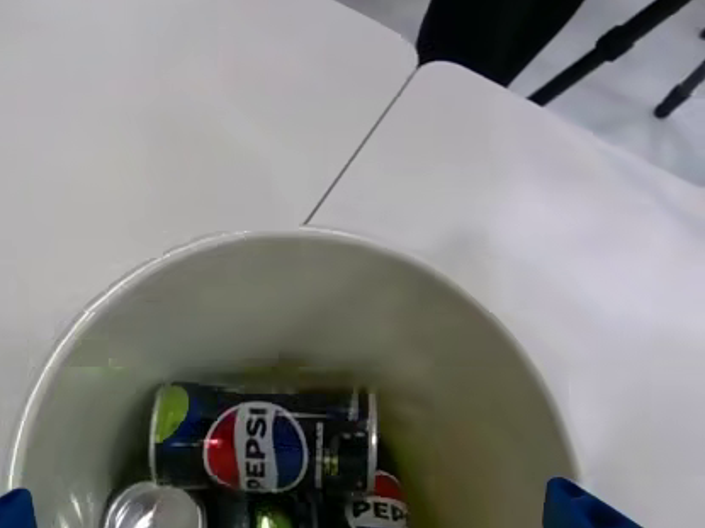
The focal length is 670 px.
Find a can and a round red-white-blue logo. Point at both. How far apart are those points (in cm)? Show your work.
Can: pixel (189, 435), depth: about 29.9 cm
Round red-white-blue logo: pixel (257, 445), depth: about 29.2 cm
Difference across the image: about 3.1 cm
Depth difference = 29.9 - 29.2 = 0.7 cm
Distance = sqrt(difference across the image^2 + depth difference^2) = sqrt(3.1^2 + 0.7^2) = 3.2 cm
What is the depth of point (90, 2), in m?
0.651
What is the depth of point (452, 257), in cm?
56.1
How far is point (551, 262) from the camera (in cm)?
57.4
